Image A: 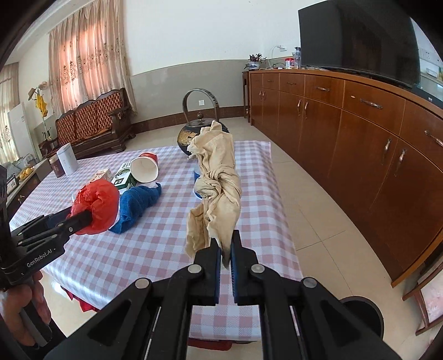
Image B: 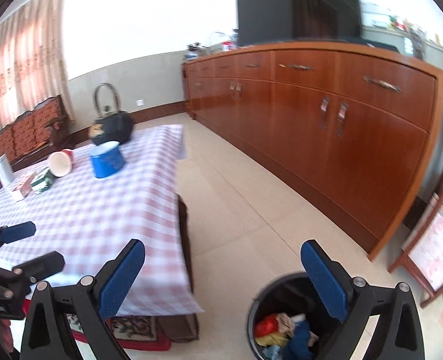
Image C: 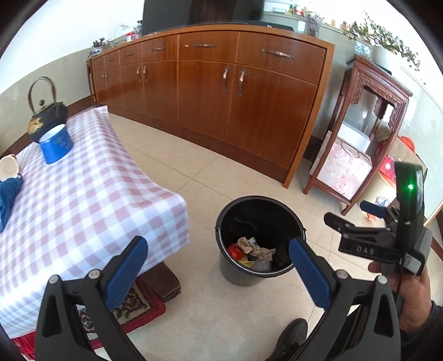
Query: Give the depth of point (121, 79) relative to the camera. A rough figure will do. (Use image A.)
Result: Point (121, 79) sits about 182 centimeters away.
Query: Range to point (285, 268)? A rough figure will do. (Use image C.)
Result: 33 centimeters or so.
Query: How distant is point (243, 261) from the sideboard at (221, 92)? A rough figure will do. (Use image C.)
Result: About 77 centimeters apart.
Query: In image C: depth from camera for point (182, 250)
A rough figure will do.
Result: Approximately 60 centimeters.
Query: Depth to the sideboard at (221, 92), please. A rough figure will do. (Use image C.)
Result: Approximately 76 centimeters.
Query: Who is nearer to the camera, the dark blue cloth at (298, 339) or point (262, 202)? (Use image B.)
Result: That would be the dark blue cloth at (298, 339).
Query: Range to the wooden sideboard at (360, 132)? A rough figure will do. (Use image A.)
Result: Estimated at 60 centimeters.
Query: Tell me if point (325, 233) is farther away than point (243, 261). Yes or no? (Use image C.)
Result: yes
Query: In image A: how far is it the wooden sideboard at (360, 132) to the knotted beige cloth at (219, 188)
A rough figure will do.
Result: About 88 centimeters, straight-line.
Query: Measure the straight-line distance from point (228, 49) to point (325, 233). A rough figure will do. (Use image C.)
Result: It's about 100 centimeters.
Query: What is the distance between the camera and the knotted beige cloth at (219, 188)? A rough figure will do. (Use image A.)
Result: Roughly 13 centimeters from the viewpoint.
